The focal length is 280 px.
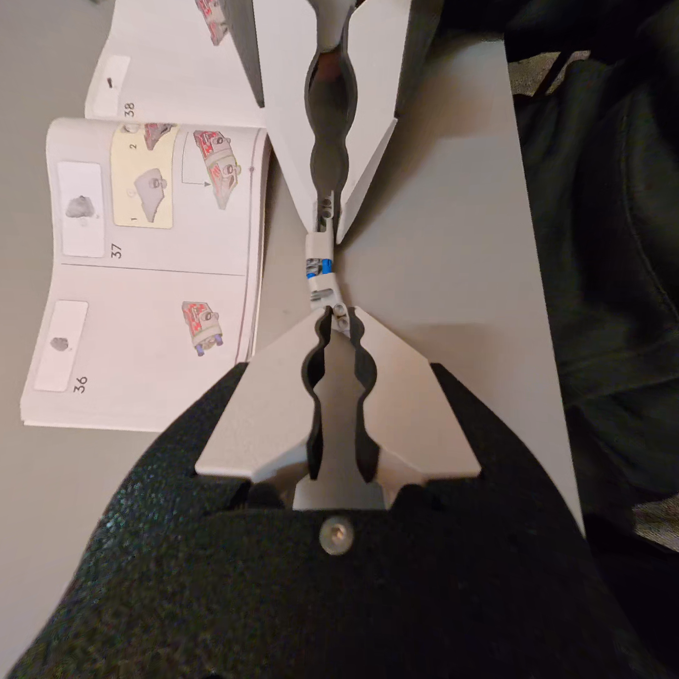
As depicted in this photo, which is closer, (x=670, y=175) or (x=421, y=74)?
(x=670, y=175)

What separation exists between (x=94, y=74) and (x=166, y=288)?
0.17m

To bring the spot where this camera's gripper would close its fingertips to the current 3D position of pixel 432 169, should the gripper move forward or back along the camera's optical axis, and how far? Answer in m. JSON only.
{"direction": "forward", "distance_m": 0.035}

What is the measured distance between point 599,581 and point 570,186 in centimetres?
24.7

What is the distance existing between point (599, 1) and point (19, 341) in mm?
437

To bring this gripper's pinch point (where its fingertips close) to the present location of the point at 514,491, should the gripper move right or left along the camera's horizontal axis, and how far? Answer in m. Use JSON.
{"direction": "right", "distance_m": 0.037}

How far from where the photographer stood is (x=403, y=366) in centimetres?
9.5

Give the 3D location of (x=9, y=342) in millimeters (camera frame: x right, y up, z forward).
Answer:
(-196, -2, 170)

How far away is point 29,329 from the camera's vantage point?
17.1cm

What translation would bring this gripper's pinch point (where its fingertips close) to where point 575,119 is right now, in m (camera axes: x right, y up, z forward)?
(0.175, 0.149, 0.058)

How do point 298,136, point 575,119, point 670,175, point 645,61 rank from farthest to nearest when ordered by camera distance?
point 575,119
point 645,61
point 670,175
point 298,136

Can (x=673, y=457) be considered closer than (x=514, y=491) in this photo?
No

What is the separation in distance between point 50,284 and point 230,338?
0.392 feet

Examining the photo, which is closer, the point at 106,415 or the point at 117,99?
the point at 106,415

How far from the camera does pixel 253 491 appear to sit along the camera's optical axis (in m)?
0.06

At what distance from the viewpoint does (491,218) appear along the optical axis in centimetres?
18.1

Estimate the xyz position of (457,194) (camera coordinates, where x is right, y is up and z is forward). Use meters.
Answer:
(0.077, 0.094, 0.184)

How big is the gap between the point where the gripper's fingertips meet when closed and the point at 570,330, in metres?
0.16

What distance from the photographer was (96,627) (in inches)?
1.59

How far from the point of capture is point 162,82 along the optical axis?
20.0 cm

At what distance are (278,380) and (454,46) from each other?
0.892 feet

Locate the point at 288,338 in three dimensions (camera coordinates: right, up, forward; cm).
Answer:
(-1.9, 0.0, 10.9)

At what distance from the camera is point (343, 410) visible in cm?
16.1

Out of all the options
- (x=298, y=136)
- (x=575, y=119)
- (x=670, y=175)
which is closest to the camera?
(x=298, y=136)

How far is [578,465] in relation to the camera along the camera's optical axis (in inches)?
7.86

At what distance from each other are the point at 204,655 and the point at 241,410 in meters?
0.05

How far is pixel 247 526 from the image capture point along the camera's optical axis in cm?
5.1
